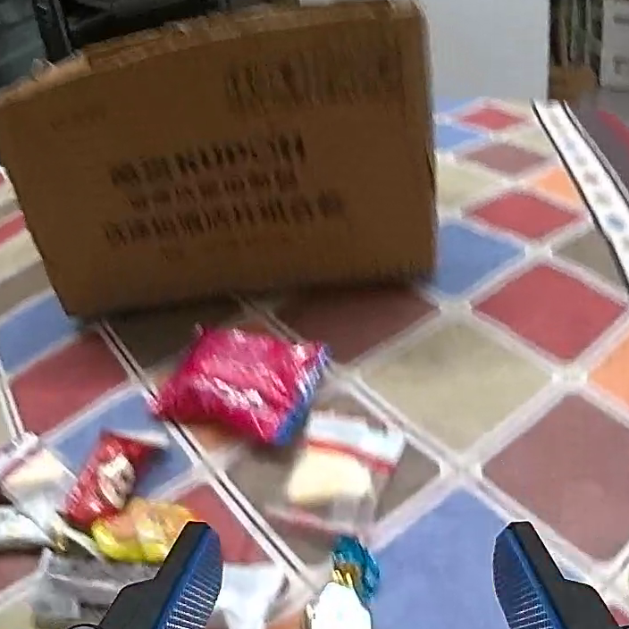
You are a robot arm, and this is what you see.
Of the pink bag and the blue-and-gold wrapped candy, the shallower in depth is the blue-and-gold wrapped candy.
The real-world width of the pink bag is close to 5 centimetres.
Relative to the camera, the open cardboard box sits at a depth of 25 centimetres.
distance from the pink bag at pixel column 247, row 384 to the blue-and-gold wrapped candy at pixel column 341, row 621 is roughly 11 centimetres
